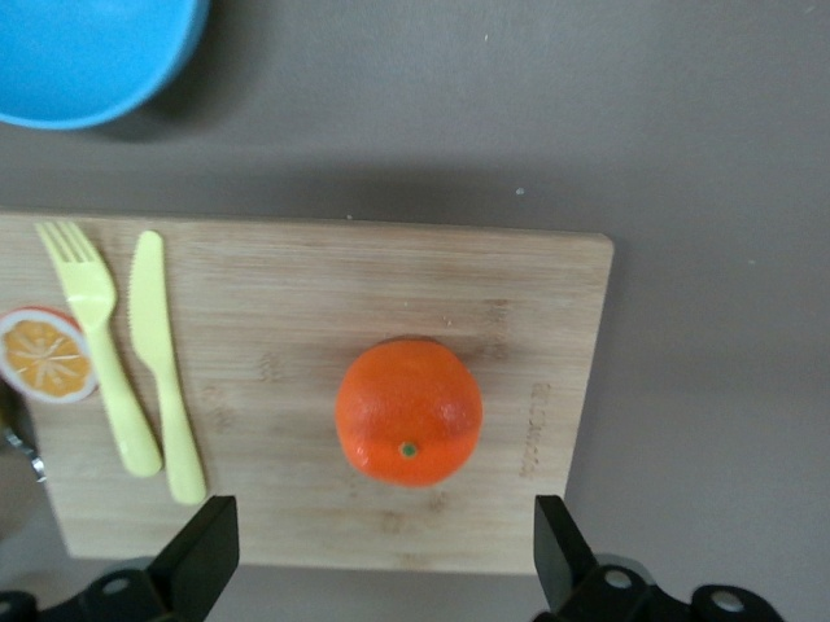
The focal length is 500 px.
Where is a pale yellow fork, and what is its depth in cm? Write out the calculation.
Location: (92, 337)
Edges: (61, 220), (156, 474)
Apparent size = sqrt((156 - 61)^2 + (474 - 220)^2) = 271 px
Actual size ≈ 15.5 cm
Distance = focal length * actual size / apparent size = 500 * 15.5 / 271 = 28.6 cm
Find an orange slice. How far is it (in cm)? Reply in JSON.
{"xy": [46, 355], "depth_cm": 27.4}
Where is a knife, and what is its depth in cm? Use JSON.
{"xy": [162, 363], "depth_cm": 27.6}
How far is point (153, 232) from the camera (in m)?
0.25
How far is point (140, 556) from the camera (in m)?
0.34
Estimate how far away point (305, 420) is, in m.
0.29
